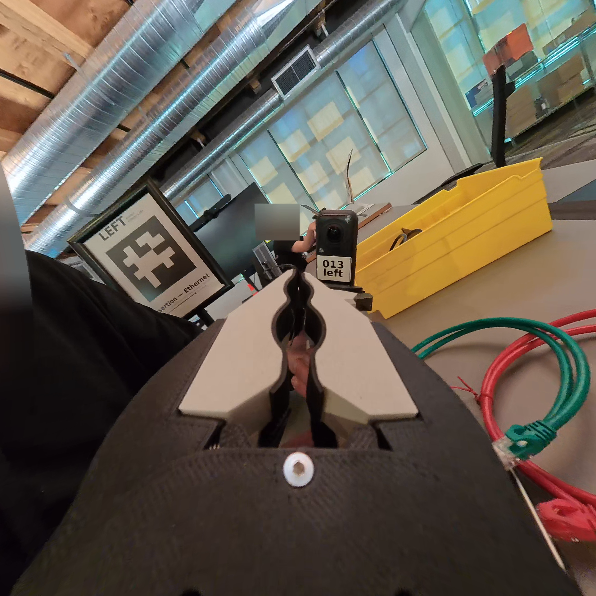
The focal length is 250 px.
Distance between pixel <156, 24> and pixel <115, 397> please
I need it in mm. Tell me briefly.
Pixel <156, 24> and pixel <115, 397> sit about 3025 millimetres from each other.
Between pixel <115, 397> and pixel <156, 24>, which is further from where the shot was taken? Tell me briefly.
Between pixel <115, 397> and pixel <156, 24>, the one that lies farther from the camera is pixel <156, 24>.
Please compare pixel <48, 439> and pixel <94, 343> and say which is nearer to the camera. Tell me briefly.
In the depth comparison of pixel <48, 439> and pixel <94, 343>, the closer one is pixel <48, 439>.
